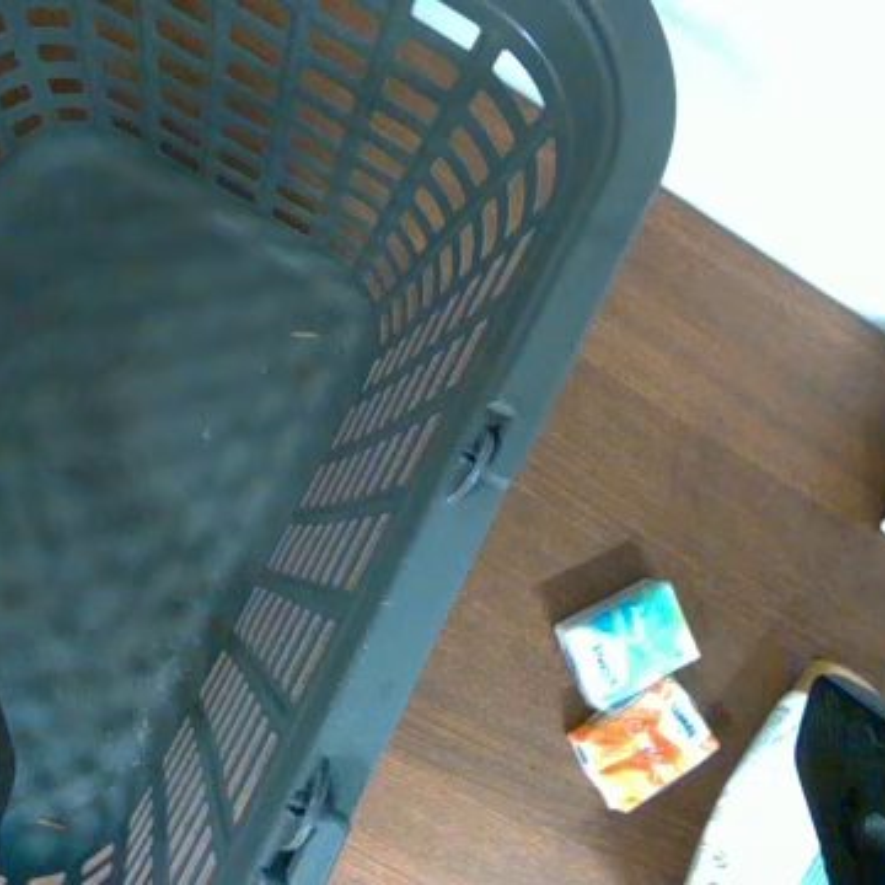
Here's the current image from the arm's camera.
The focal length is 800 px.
Input: how far do I still have to push forward to be even with the basket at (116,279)
Answer in inches. Leave out the unit.
Output: 14.4
Input: What side-to-side motion aligns the claw with the basket (inches)? Leave out the unit. Positive means right.
Output: -6.5
